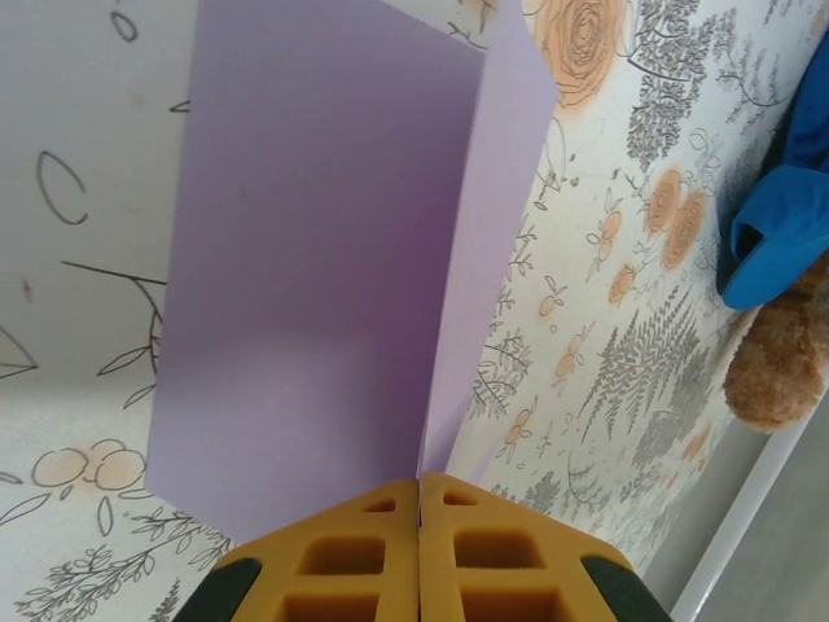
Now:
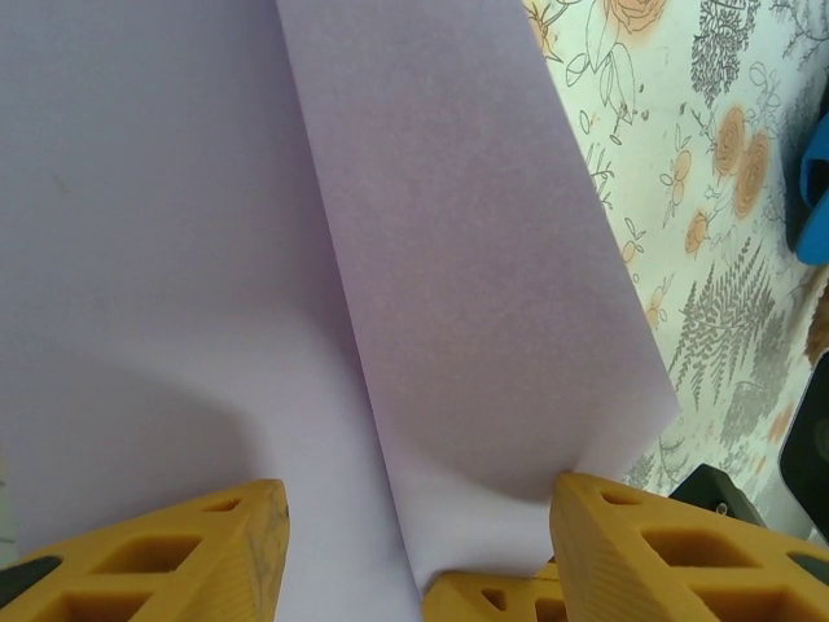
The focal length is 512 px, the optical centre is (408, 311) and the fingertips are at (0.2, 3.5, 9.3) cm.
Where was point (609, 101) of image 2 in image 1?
[536, 171]
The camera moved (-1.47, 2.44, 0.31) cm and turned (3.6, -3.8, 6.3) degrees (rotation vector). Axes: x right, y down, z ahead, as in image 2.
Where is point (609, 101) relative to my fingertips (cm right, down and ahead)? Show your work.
Match in image 1: (536, 171)
Lens distortion: small
Without the rotation = (536, 171) rotated by (-3.6, 3.8, -6.3) degrees = (556, 188)
Parallax in y = 188 - 101 = 87 px
Pixels from centre = 188 - 311 = -123 px
Depth = (focal length * move down - pixels from centre * move ahead) / parallax = (512 * 2.44 - (-123) * 0.31) / 87 = (1249.28 - (-38.13)) / 87 = 1287.41 / 87 = 14.8 cm
Right of the camera = (x - centre x) * depth / focal length = (609 - 408) * 14.8 / 512 = 5.8 cm
Down from the camera = (y - centre y) * depth / focal length = (101 - 311) * 14.8 / 512 = -6.1 cm
Offset = (right, down, depth) - fingertips = (5.8, -6.1, 14.8) - (0.2, 3.5, 9.3) = (5.6, -9.6, 5.5) cm
Between the fingers? no
